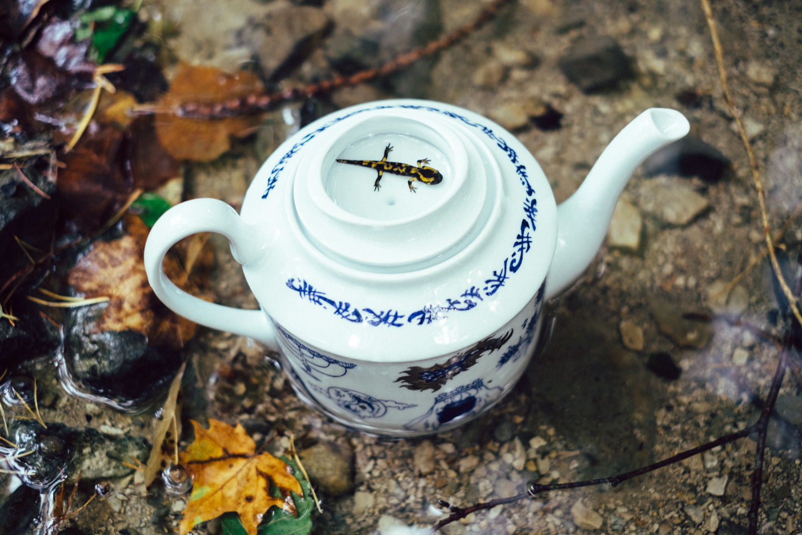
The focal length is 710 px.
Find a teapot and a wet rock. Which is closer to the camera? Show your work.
Teapot: pixel (405, 256), depth ≈ 25.9 cm
Wet rock: pixel (72, 454), depth ≈ 33.1 cm
Depths: 25.9 < 33.1
Closer: teapot
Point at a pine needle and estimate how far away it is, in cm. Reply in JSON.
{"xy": [69, 302], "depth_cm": 35.3}
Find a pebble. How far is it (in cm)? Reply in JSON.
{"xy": [688, 160], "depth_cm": 40.8}
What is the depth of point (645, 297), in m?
0.378
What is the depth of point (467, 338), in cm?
26.9
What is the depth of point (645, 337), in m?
0.368
